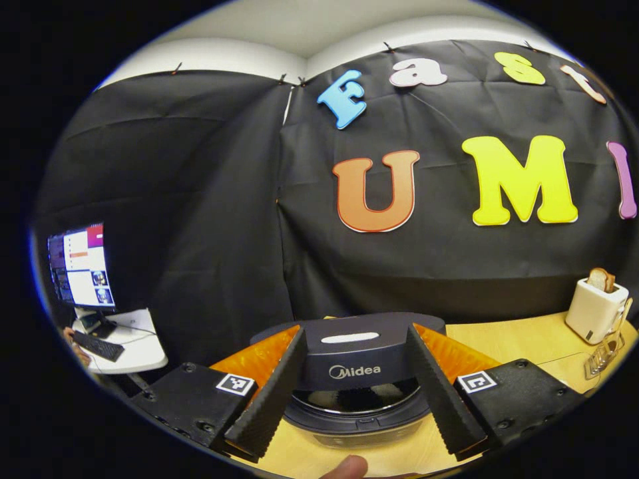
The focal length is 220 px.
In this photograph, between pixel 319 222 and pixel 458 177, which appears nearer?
pixel 458 177

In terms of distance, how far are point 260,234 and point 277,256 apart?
0.111 meters

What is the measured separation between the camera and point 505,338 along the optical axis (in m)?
0.320

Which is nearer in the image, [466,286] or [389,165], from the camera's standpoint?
[466,286]

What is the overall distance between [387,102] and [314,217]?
53.4 cm

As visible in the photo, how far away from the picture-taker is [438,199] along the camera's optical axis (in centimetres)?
48.7

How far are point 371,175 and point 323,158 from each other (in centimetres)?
21.0

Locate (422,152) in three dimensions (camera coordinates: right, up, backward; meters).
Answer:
(0.282, 0.289, -0.509)

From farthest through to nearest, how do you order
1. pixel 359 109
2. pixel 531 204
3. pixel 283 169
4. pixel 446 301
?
pixel 283 169 > pixel 359 109 > pixel 446 301 > pixel 531 204

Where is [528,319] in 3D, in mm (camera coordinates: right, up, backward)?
(587, -268, -345)

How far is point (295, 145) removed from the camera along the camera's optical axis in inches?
30.23

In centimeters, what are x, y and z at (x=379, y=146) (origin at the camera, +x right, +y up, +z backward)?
(17.5, 33.7, -59.1)

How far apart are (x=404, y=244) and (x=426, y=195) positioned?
0.541ft

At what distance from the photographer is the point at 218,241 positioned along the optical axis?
0.672m

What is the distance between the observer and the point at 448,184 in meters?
0.469

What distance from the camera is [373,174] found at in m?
0.597

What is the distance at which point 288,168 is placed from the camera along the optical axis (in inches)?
30.72

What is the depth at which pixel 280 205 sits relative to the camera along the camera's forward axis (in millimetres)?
788

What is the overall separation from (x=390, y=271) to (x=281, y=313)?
1.520ft

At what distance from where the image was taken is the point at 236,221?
707 millimetres

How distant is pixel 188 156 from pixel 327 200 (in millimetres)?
536

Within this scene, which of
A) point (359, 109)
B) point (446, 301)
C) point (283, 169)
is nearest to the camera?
point (446, 301)

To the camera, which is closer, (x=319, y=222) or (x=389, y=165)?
(x=389, y=165)
